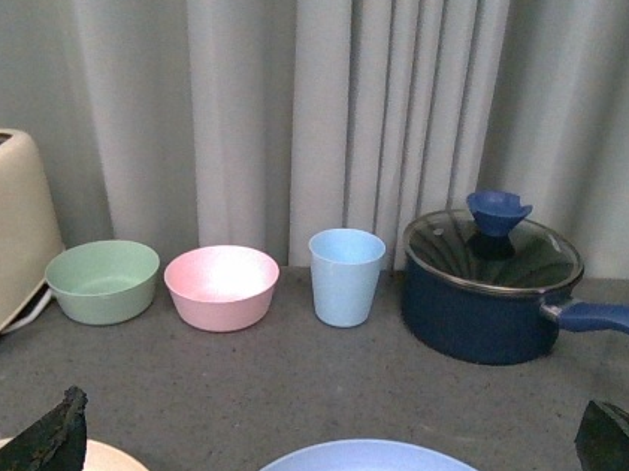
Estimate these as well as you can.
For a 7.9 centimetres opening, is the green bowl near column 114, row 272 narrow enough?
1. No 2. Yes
1
